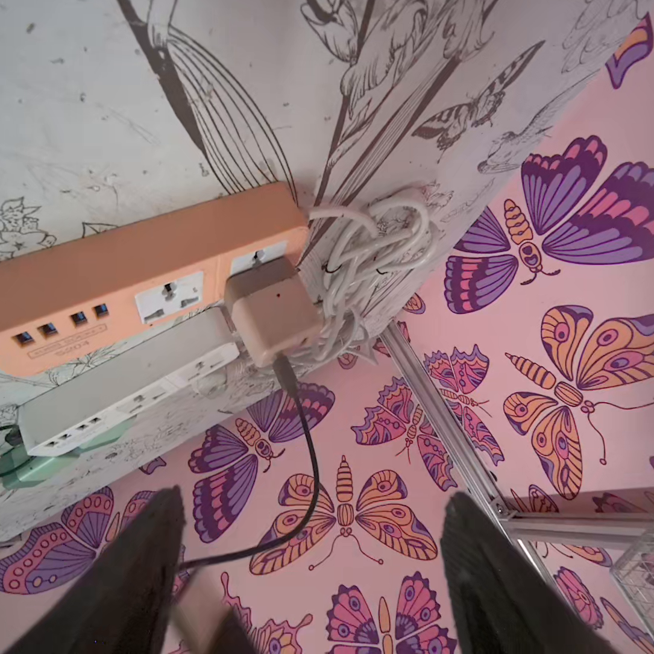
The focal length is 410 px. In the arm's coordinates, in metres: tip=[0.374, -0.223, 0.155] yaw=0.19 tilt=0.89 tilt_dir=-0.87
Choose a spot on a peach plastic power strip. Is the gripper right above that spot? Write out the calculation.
Peach plastic power strip: at (70, 298)
Going straight down, the gripper lands at: (101, 88)
Gap right in the image ≈ -0.054 m
Gap up in the image ≈ -0.058 m
Image right, in the arm's axes = (cos(yaw), sin(yaw)) = (cos(0.19), sin(0.19)) = (0.982, 0.189)
Image up, in the arm's axes = (-sin(yaw), cos(yaw)) = (-0.189, 0.982)
Move = gap right · image right + gap up · image up = -0.054 · (0.982, 0.189) + (-0.058) · (-0.189, 0.982) = (-0.042, -0.067) m
New position = tip + move = (0.374, -0.223) + (-0.042, -0.067) = (0.332, -0.290) m
Length of the move = √((-0.042)² + (-0.067)²) = 0.079 m
Lined up (within 0.02 m)? 0.079 ≥ 0.02, so no
